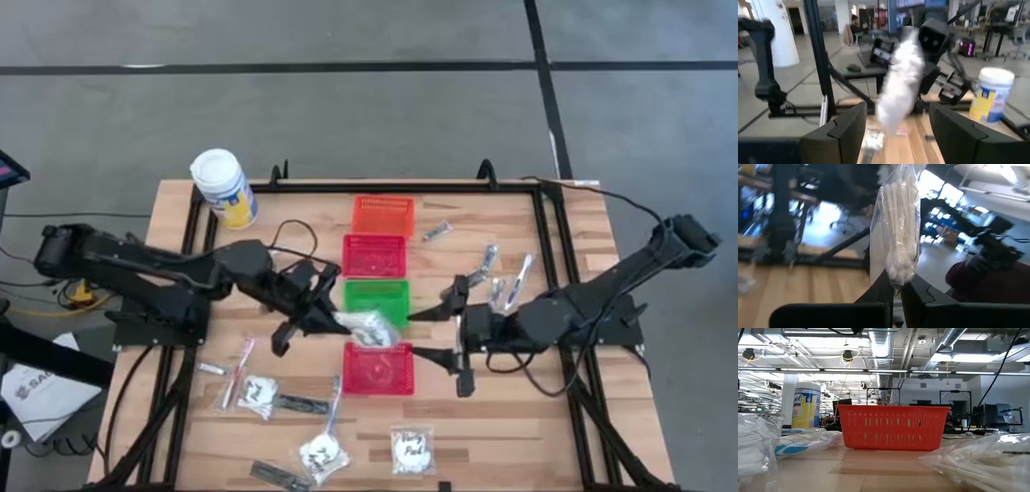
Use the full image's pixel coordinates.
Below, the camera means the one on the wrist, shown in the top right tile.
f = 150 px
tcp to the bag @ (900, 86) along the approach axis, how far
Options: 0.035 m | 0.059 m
0.035 m

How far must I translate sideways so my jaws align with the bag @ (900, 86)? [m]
Right by 0.005 m

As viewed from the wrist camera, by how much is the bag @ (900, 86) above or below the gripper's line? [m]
Up by 0.002 m

